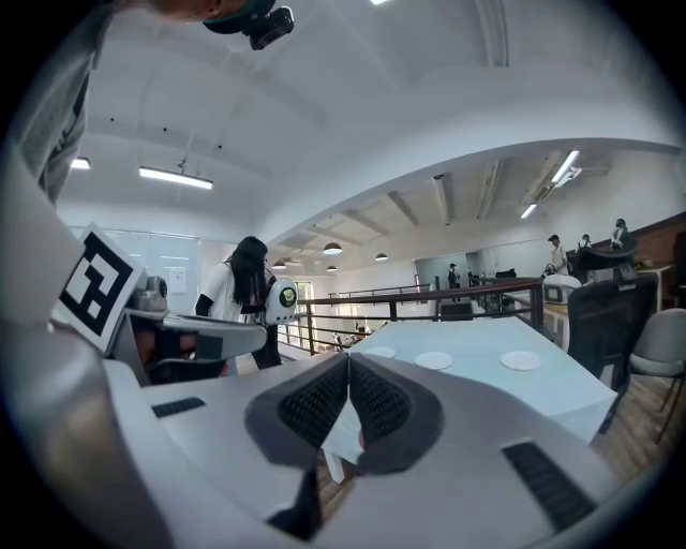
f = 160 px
Prompt: Is the point at [233, 349] further away from the camera than the point at [321, 159]?
Response: No

Prompt: Estimate the real-world distance between the point at [393, 139] and the point at [233, 349]. Give it in centimetres. Number only.
Response: 214

Prompt: Tell me whether the point at [268, 134] is closer to the camera than the point at [393, 139].
Response: No

Prompt: How much further from the lens than the point at [398, 165] is the point at [314, 186]? Give it in centimetres. Number only.
Response: 76

Prompt: From where this photo was taken, how far away is the point at [257, 169]? Give it in centimetres. Number only.
Response: 274

Prompt: For the log: distance between the point at [321, 159] and the point at [257, 169]? Give it in centimetres. Number only.
Response: 160

